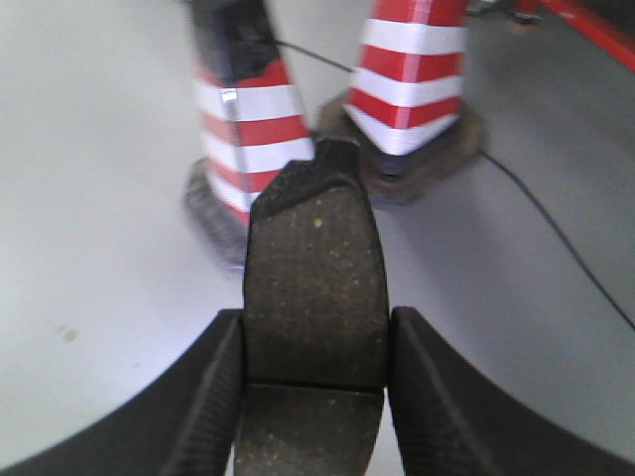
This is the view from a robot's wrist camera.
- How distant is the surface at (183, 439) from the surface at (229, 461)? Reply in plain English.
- Looks like 52mm.
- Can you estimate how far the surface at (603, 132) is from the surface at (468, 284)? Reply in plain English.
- I get 817mm.
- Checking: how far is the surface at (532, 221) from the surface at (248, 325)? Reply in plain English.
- That's roughly 1215mm.
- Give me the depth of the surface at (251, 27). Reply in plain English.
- The camera is 873mm from the surface at (251, 27).
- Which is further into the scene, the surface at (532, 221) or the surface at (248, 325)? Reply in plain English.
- I think the surface at (532, 221).
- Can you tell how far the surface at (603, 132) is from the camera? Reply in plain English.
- It's about 1570mm away.
